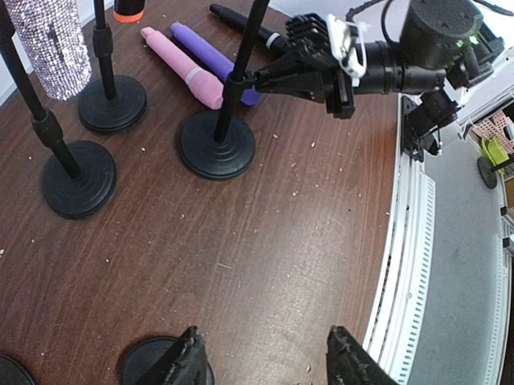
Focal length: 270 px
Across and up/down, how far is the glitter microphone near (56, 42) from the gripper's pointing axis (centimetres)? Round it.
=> To line the gripper up with the glitter microphone near (56, 42) in its own frame, it should move 11 cm to the left and 12 cm up.
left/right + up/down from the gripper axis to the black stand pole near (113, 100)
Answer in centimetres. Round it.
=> The sideways and vertical offset from the gripper's axis to the black stand pole near (113, 100) is 22 cm to the left and 8 cm up.
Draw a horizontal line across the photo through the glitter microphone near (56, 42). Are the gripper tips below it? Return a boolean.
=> True.
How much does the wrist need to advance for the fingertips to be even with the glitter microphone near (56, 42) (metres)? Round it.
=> Projected onto the approach axis, the distance from the fingertips to the glitter microphone near (56, 42) comes to 0.06 m.
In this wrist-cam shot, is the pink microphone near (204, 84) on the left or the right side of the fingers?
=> Aligning the TCP with the pink microphone near (204, 84) requires a shift to the left.
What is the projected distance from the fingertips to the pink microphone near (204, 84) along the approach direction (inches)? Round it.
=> The along-axis distance from the fingertips to the pink microphone near (204, 84) works out to 14 in.
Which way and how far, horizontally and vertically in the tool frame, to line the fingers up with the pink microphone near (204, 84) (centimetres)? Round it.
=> The in-plane displacement from the gripper axis to the pink microphone near (204, 84) amounts to 9 cm to the left and 9 cm up.
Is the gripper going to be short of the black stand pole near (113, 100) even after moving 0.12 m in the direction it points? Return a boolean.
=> True
